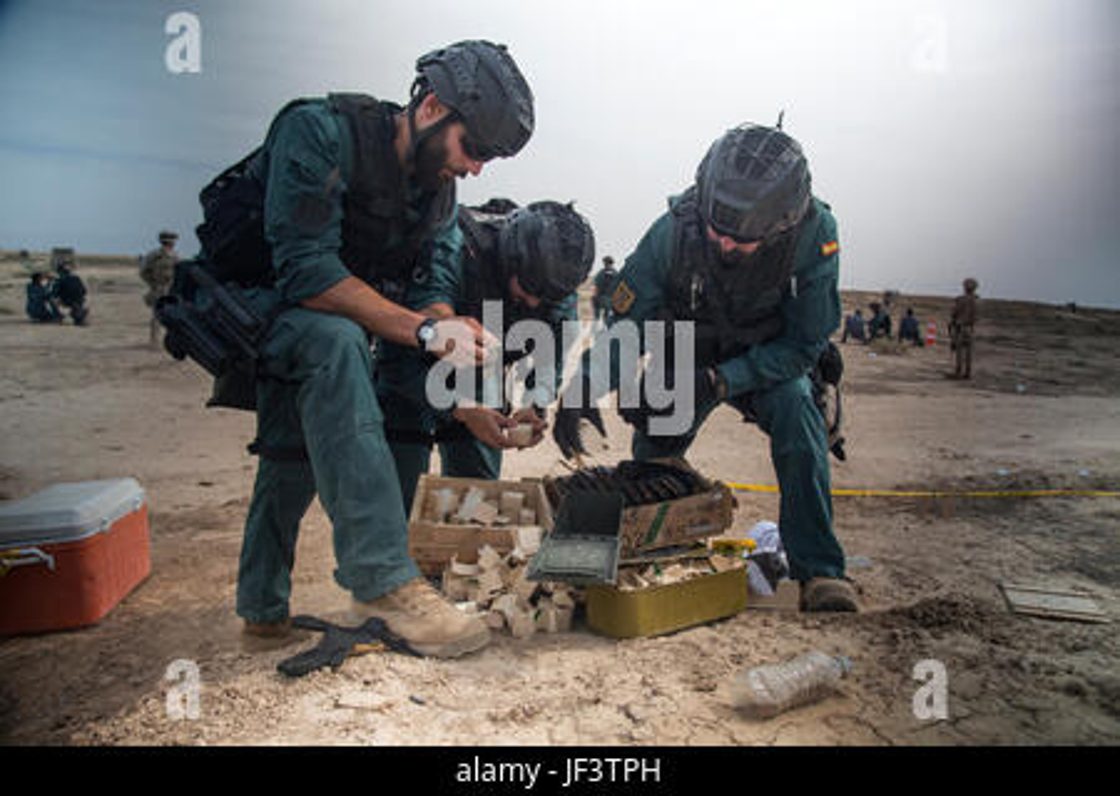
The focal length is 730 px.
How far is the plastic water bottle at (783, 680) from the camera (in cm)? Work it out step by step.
Endpoints: (732, 702), (848, 663)
Physical span ≈ 36.7 cm
Apparent span = sqrt((848 - 732)^2 + (702 - 663)^2) = 122 px
Depth = focal length * physical span / apparent span = 730 * 36.7 / 122 = 219.6 cm
